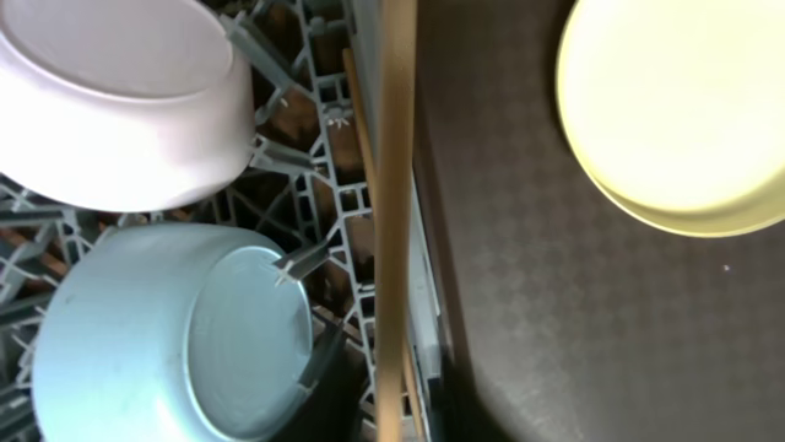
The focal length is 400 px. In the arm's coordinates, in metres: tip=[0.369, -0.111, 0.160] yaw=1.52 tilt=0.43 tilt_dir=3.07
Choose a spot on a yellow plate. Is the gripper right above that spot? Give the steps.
Yellow plate: at (671, 68)
Where the gripper would land: (392, 266)
Gap right in the image: about 0.177 m
Gap up in the image: about 0.127 m
Image right, in the arm's axes = (cos(yaw), sin(yaw)) = (cos(1.52), sin(1.52)) = (0.051, 0.999)
Image up, in the arm's axes = (-sin(yaw), cos(yaw)) = (-0.999, 0.051)
Move = gap right * image right + gap up * image up = 0.177 * (0.051, 0.999) + 0.127 * (-0.999, 0.051) = (-0.118, 0.183) m
Goal = tip + move = (0.369, -0.111) + (-0.118, 0.183) = (0.251, 0.072) m
Length of the move = sqrt((-0.118)^2 + 0.183^2) = 0.218 m
Lined up (within 0.02 m)? 0.218 >= 0.02, so no
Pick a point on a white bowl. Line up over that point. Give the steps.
White bowl: at (173, 349)
Where the gripper would land: (392, 266)
Gap right in the image: about -0.074 m
Gap up in the image: about -0.011 m
Image right, in the arm's axes = (cos(yaw), sin(yaw)) = (cos(1.52), sin(1.52)) = (0.051, 0.999)
Image up, in the arm's axes = (-sin(yaw), cos(yaw)) = (-0.999, 0.051)
Move = gap right * image right + gap up * image up = -0.074 * (0.051, 0.999) + (-0.011) * (-0.999, 0.051) = (0.007, -0.074) m
Goal = tip + move = (0.369, -0.111) + (0.007, -0.074) = (0.376, -0.185) m
Length of the move = sqrt(0.007^2 + (-0.074)^2) = 0.074 m
Lined up before moving (within 0.02 m)? 0.074 >= 0.02, so no
